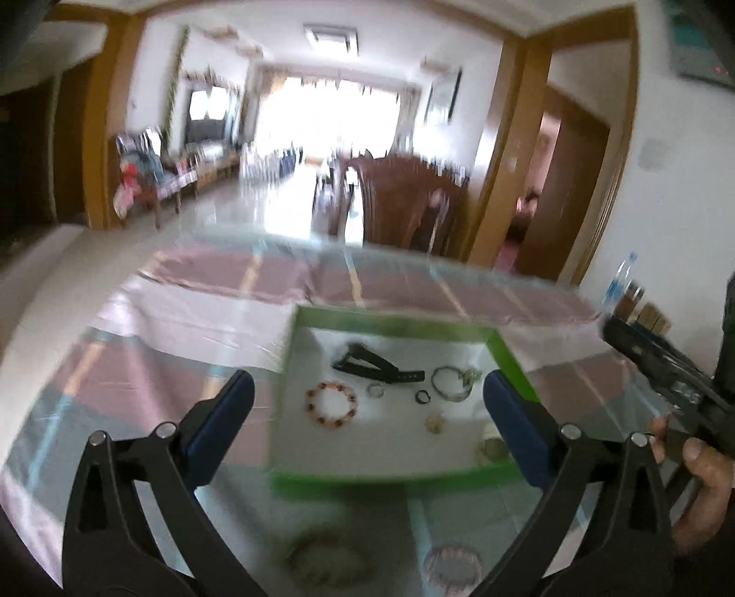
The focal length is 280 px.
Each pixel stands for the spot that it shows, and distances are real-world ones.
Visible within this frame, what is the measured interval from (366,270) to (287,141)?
5503mm

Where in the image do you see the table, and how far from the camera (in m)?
[138,368], 0.248 m

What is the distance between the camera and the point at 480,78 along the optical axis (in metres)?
2.291

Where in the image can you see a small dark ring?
(423, 397)

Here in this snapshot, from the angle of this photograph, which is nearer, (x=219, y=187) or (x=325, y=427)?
(x=325, y=427)

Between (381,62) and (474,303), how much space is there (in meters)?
4.972

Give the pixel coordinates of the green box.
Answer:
(294, 349)

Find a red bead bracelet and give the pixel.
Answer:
(332, 404)

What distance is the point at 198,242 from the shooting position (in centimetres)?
54.3

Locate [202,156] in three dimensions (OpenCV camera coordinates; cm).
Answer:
(-233.5, -190.4, 316.4)

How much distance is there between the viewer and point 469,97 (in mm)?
2570

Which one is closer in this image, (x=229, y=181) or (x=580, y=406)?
(x=580, y=406)

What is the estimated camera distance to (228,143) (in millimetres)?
4257

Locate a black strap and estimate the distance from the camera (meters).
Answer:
(375, 368), 0.344 meters

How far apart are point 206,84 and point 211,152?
1165mm

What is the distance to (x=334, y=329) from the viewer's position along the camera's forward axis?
0.347 meters

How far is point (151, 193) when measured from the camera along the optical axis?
201.3 centimetres

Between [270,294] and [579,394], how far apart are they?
1.871 ft

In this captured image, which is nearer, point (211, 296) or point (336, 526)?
point (336, 526)

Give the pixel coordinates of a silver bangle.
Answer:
(453,384)

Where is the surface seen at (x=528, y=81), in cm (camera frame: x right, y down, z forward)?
(127.2, -166.0, 149.4)

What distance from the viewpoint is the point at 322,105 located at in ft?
15.188

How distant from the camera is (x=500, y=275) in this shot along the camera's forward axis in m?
0.749
